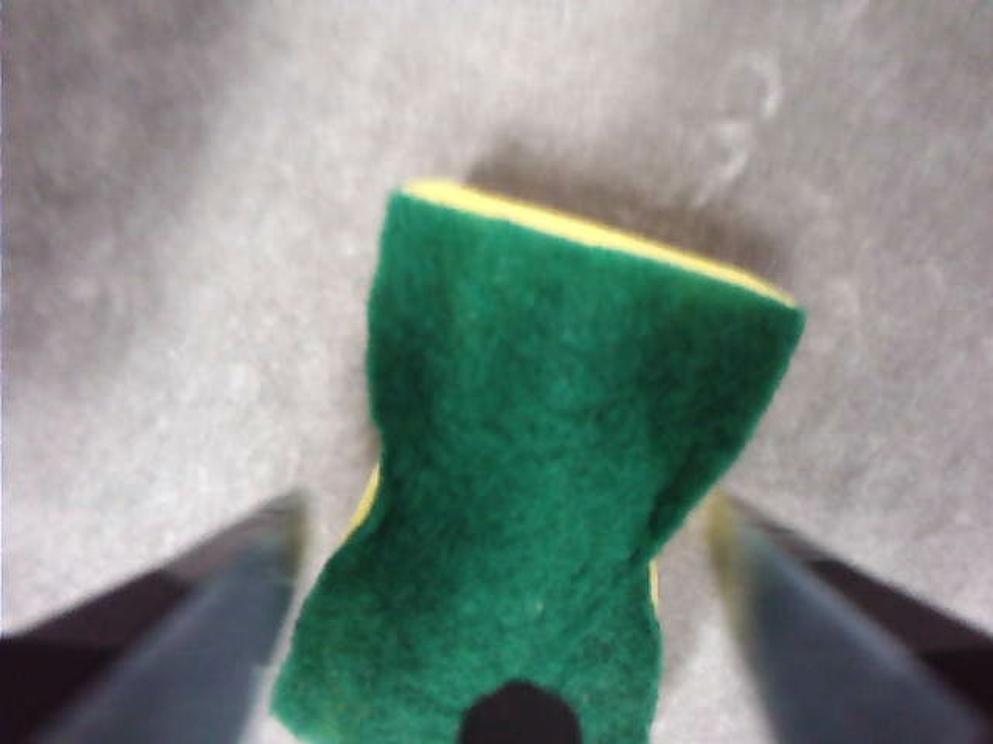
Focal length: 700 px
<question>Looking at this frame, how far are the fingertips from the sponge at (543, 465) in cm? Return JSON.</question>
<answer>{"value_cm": 2.5}</answer>
